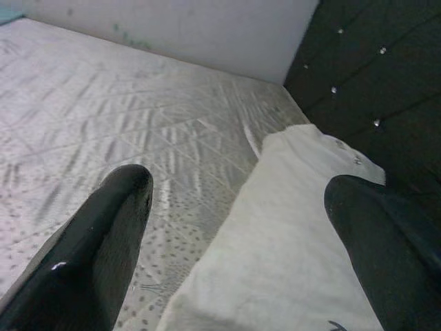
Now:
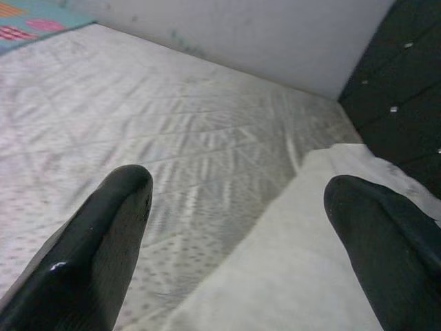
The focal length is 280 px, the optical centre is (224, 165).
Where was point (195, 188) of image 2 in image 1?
[166, 182]
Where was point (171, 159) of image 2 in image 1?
[137, 157]
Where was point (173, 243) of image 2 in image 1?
[156, 237]
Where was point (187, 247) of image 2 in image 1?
[170, 239]
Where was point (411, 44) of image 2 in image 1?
[341, 31]
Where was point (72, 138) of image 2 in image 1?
[29, 147]
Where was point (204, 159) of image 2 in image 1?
[170, 153]
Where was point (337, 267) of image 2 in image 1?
[310, 233]
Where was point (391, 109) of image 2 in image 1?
[331, 91]
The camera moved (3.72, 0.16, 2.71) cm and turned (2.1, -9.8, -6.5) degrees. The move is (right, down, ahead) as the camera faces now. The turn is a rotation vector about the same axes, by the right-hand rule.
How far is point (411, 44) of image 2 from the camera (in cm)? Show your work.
Match in image 1: (341, 31)
Lens distortion: small
Without the rotation = (341, 31) rotated by (-2.1, 9.8, 6.5) degrees = (415, 49)
Disparity in y = 49 - 44 = 5 px, too small to triangulate
Depth by eye ≈ 91.8 cm
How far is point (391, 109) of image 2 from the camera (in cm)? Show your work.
Match in image 1: (331, 91)
Lens distortion: small
Without the rotation = (331, 91) rotated by (-2.1, 9.8, 6.5) degrees = (397, 112)
Disparity in x = 397 - 391 = 6 px, too small to triangulate
Depth by eye ≈ 93.4 cm
